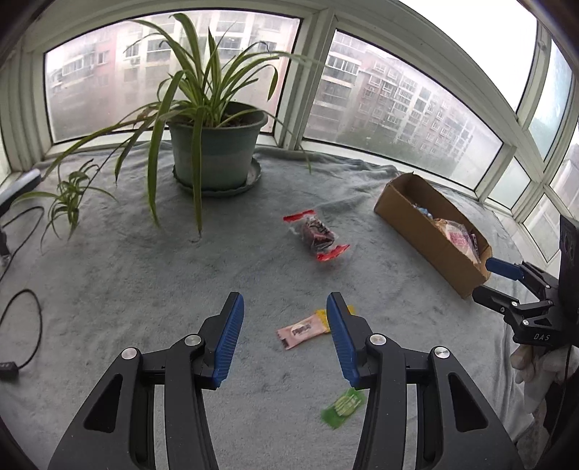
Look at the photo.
3D dist the potted spider plant at column 215, row 144 to the pink snack packet at column 301, row 330 = 23.3 cm.
farther object (the point at column 396, row 141 | the box at column 423, row 235) = The point at column 396, row 141.
point-to-point distance the green packet at column 342, row 406–the point at column 273, row 418 = 6.4 cm.
the green packet at column 342, row 406/the point at column 267, row 283 farther from lens = The point at column 267, row 283.
farther object (the pink snack packet at column 301, row 330 | the potted spider plant at column 215, row 144) = The potted spider plant.
the point at column 229, row 53 vs the point at column 220, row 280 nearer camera = The point at column 220, row 280.
camera-to-point at column 273, row 418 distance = 14.7 cm.
